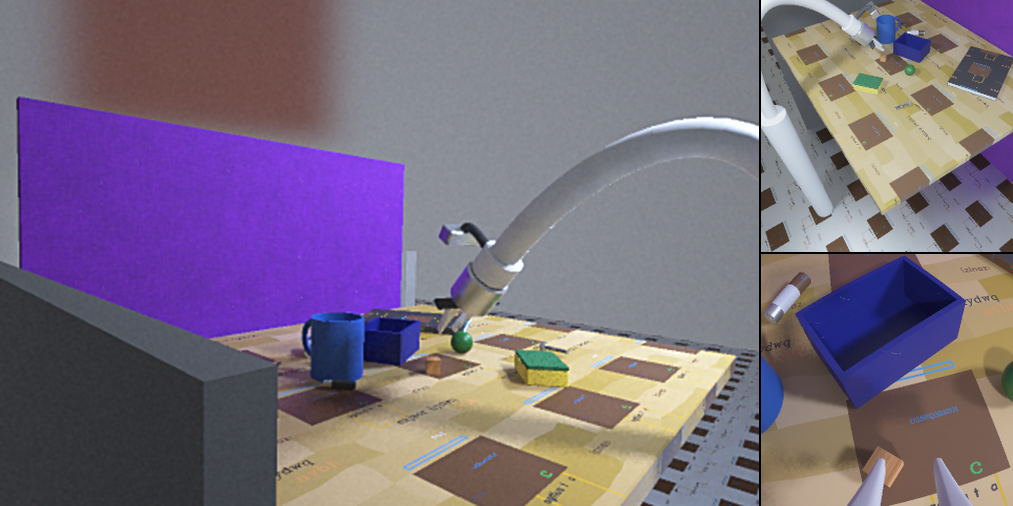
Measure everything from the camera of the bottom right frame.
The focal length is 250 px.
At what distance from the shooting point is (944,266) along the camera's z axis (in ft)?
0.962

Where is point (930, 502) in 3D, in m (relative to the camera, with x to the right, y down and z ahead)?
(0.031, 0.092, 0.174)

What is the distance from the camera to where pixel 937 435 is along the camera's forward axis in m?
0.198

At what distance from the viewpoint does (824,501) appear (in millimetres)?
180

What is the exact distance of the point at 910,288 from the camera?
24.8 centimetres

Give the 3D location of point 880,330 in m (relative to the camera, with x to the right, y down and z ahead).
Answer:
(-0.007, -0.049, 0.248)

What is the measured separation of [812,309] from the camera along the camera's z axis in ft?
0.673

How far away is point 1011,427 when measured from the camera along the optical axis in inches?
7.62

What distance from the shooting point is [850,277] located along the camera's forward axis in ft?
0.970

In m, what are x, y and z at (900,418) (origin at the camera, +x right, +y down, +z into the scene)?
(0.011, 0.032, 0.208)

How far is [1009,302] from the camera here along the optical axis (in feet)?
0.846

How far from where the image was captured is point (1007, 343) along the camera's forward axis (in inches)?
9.14
